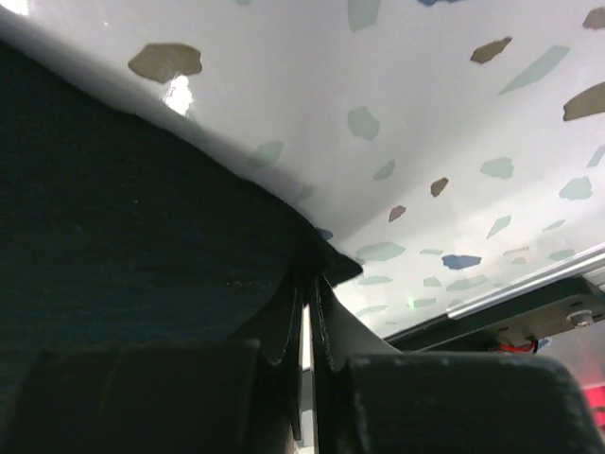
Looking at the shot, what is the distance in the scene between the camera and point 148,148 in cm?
8.7

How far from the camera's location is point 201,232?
0.371ft

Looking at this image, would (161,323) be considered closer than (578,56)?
No

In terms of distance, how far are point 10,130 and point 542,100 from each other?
0.121 meters

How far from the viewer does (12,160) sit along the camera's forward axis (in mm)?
82

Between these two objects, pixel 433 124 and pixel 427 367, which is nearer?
pixel 427 367

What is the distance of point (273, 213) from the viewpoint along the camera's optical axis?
0.367ft

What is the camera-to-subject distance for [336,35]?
7.1 centimetres

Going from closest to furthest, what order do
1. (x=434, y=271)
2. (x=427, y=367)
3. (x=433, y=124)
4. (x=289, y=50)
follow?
(x=427, y=367) < (x=289, y=50) < (x=433, y=124) < (x=434, y=271)

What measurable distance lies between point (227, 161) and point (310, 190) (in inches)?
1.02

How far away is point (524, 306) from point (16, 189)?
22.7cm

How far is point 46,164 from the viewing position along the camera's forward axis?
84mm

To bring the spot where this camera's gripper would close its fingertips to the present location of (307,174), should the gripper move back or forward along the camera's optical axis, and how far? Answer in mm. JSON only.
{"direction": "back", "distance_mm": 46}

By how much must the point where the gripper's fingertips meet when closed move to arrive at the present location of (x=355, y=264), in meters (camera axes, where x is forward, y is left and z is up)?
(0.001, -0.020, 0.005)

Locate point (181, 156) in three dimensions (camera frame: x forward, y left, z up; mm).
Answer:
(90, 31, 19)

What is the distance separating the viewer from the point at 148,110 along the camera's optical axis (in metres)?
0.080

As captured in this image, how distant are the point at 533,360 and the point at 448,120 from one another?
0.240ft

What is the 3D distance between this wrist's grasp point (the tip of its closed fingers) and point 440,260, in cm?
5.7

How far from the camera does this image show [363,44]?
7.4cm

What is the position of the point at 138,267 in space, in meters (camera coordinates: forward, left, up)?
(0.121, 0.056, -0.011)

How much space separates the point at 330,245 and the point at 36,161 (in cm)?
9.0

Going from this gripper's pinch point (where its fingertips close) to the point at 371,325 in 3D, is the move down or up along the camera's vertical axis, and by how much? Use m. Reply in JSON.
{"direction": "down", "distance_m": 0.036}

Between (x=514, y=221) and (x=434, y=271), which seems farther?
(x=434, y=271)

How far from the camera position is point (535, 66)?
83 mm

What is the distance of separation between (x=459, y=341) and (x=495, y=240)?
0.105m

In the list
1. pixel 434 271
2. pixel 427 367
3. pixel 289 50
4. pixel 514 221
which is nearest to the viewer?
pixel 427 367

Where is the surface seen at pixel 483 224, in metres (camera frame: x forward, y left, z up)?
(0.137, -0.064, 0.003)
